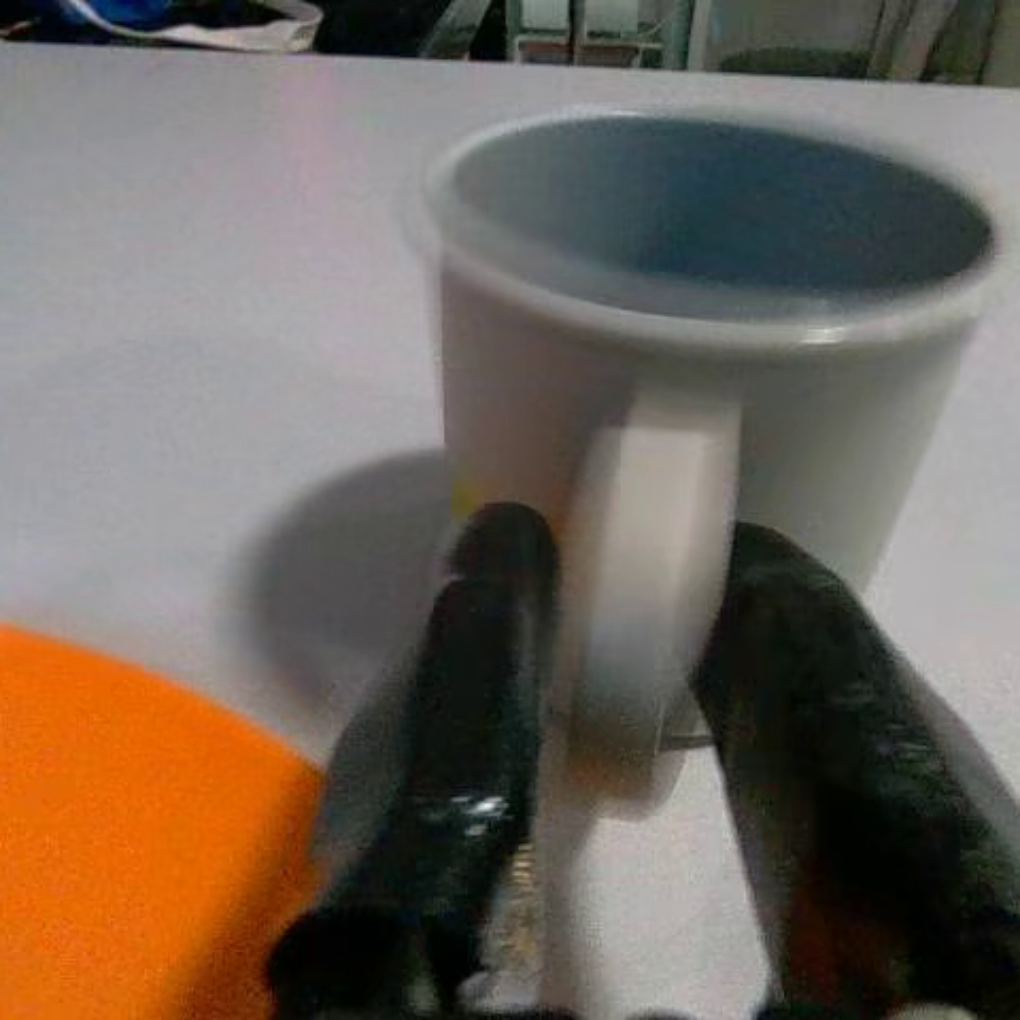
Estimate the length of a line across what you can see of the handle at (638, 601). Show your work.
Physical size ≈ 4.3 cm
Endpoints: (611, 796), (669, 388)
Size in pixels = √((669 − 611)² + (796 − 388)²) = 412 px
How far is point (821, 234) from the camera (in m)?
0.144
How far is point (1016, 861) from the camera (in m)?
0.060
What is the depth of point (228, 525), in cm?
18.0
